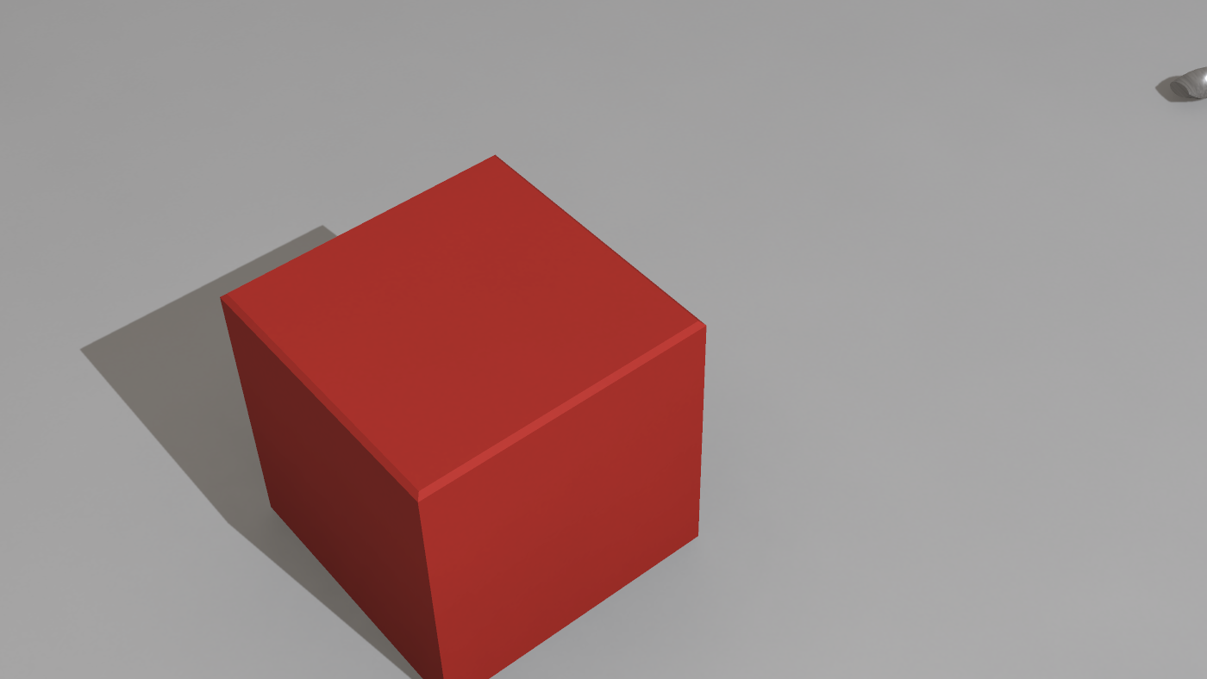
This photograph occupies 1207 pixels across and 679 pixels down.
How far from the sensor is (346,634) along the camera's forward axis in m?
0.276

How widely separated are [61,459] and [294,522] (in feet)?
0.158

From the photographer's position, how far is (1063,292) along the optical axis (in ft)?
1.076

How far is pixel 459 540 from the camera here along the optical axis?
0.241 meters

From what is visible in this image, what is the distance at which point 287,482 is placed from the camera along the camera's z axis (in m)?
0.277

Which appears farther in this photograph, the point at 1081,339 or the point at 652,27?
the point at 652,27

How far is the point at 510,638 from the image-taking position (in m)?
0.266

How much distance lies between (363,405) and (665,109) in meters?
0.149

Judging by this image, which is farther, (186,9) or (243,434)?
(186,9)

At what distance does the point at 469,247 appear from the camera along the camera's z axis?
263 mm

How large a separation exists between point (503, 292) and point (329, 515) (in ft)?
0.148

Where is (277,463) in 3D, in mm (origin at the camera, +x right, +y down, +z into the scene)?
(-52, 20, 276)

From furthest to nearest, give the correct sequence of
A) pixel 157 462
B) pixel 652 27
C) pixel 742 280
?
pixel 652 27, pixel 742 280, pixel 157 462

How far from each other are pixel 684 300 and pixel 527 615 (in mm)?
85

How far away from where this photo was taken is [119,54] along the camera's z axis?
386 millimetres

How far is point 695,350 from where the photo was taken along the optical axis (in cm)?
25.4

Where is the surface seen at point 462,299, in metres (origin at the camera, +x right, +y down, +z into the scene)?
(-0.021, -0.006, 0.255)
